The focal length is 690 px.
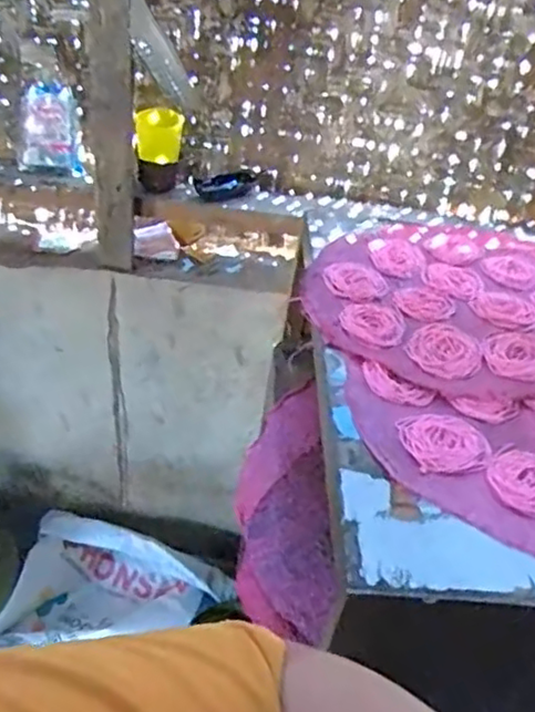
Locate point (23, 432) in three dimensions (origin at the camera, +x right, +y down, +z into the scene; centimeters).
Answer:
(-51.4, 16.1, 143.7)

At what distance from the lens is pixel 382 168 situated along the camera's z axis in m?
1.232

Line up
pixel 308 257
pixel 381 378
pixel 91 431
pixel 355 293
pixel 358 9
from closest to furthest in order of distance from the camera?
pixel 381 378, pixel 355 293, pixel 308 257, pixel 358 9, pixel 91 431

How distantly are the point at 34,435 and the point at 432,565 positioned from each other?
1092mm

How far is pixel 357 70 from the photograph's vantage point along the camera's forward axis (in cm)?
114.1

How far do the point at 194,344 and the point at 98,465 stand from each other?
40.6cm

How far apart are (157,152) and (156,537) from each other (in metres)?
0.829

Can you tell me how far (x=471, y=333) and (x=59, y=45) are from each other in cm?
79.8

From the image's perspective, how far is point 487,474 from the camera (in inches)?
24.54

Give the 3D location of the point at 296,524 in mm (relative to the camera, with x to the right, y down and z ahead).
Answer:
(33, 200, 830)

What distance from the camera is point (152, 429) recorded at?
1411mm

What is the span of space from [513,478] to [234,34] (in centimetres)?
83.2

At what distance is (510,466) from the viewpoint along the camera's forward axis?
63.1 cm

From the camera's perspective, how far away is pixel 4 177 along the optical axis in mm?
1134

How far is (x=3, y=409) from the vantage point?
1401mm

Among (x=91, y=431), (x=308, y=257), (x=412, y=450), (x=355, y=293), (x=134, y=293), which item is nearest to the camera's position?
(x=412, y=450)

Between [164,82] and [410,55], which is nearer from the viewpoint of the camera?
[164,82]

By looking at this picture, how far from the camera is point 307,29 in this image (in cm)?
110.5

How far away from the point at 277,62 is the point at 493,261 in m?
0.505

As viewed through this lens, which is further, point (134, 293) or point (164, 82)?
point (134, 293)

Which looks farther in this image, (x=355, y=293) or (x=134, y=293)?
(x=134, y=293)

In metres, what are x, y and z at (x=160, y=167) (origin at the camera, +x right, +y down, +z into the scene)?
(-0.181, -0.316, 1.147)

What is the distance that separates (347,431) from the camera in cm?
64.1
